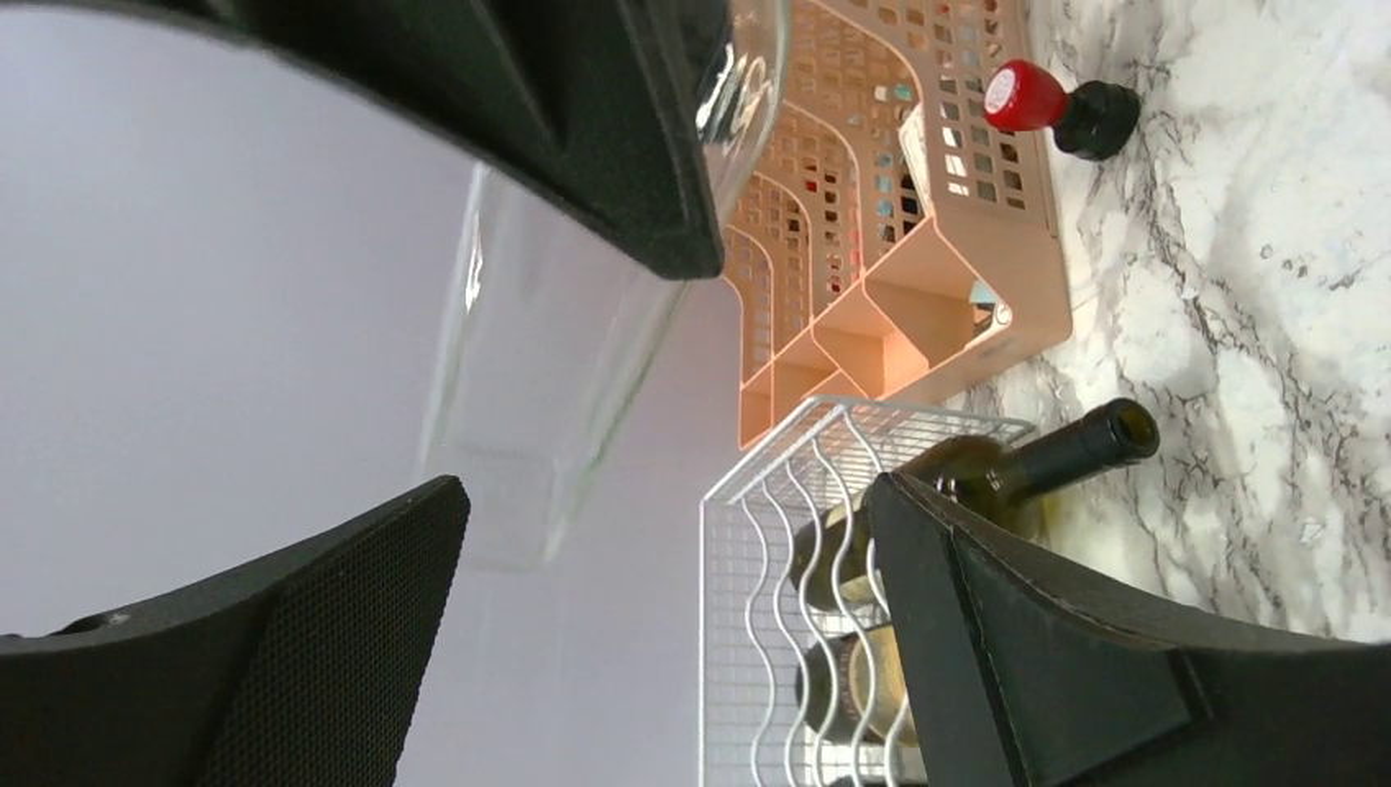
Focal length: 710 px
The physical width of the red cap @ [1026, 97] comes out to 0.042 m.
